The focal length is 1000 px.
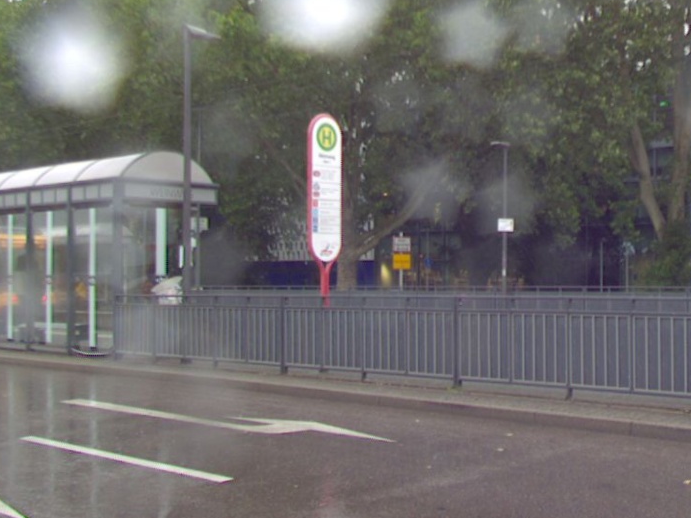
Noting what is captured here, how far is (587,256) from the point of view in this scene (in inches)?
2641

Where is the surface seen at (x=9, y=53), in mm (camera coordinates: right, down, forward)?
(-18388, -11118, 58021)

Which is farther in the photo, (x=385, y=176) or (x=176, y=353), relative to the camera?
(x=385, y=176)

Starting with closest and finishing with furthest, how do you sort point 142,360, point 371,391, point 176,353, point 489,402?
point 489,402
point 371,391
point 176,353
point 142,360

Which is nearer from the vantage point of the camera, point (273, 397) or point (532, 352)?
point (532, 352)

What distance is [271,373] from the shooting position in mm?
12667

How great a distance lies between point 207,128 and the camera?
175 ft

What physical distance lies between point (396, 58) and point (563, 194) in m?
9.89

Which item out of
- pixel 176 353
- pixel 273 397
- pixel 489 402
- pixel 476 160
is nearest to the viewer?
pixel 489 402

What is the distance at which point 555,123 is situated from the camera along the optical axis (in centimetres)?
3067

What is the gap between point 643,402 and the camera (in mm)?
8791

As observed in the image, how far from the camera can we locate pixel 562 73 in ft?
102

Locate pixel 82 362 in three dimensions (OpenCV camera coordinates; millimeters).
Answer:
(-3880, 1515, 15614)

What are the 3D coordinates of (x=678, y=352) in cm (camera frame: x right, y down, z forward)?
(294, 80, 850)

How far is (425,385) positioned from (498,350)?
1117mm

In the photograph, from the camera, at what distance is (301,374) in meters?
12.3

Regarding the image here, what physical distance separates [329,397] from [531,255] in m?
50.0

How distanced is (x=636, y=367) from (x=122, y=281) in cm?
902

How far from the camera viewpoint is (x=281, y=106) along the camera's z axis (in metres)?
42.5

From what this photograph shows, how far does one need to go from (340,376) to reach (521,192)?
34.7 m

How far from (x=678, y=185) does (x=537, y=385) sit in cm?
2718

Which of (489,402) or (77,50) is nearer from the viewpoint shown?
(489,402)

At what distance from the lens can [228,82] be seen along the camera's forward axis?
41567 mm
